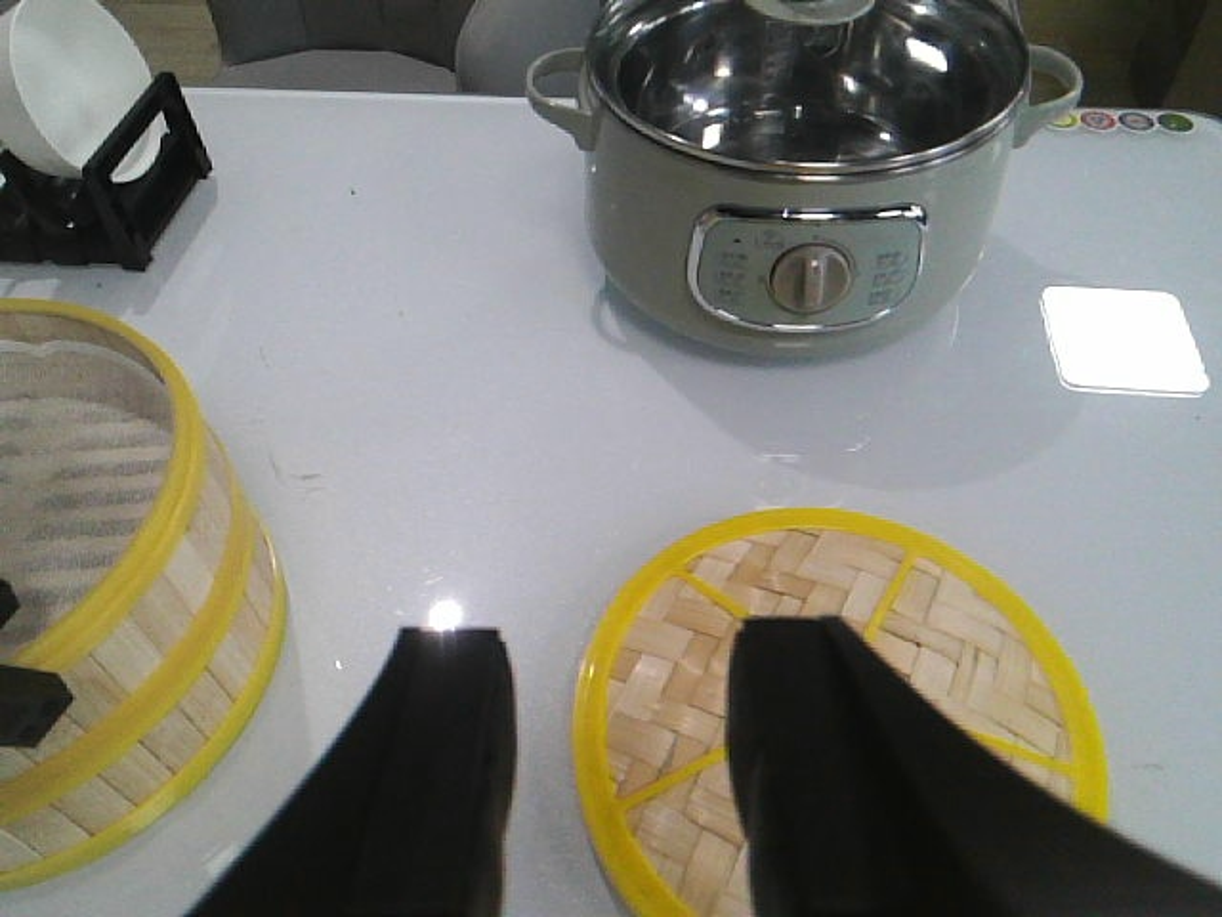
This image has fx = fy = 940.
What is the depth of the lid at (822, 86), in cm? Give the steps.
True size ≈ 22.1 cm
Edges: (594, 86), (1026, 86)
Size in the image = 1026 - 594 = 432 px
Distance = focal length × true size / size in the image = 940 × 22.1 / 432 = 48.1 cm
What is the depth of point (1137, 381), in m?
0.551
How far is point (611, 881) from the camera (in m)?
0.380
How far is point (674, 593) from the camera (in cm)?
44.0
